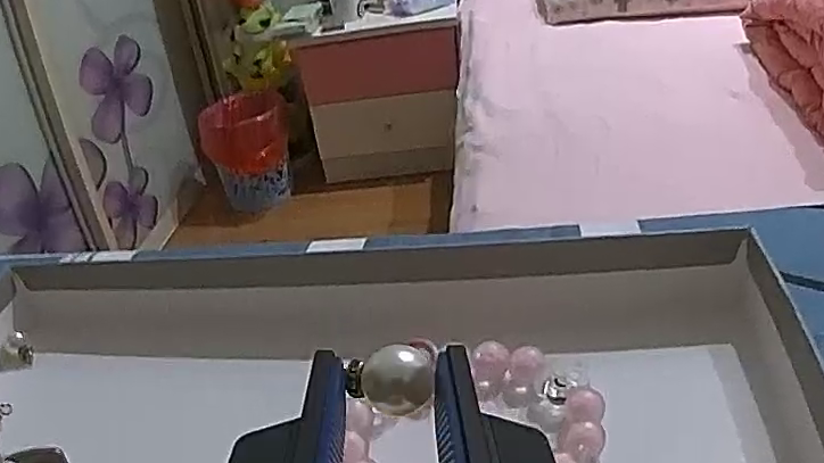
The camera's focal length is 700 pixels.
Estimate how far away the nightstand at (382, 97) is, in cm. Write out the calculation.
Physical size: about 45.9 cm
Edge pixels: (372, 12), (392, 174)
Size in the image = sqrt((392 - 372)^2 + (174 - 12)^2) = 163 px
Depth = focal length * physical size / size in the image = 700 * 45.9 / 163 = 197.1 cm
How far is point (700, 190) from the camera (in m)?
0.900
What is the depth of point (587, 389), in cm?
22.2
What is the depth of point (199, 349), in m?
0.276
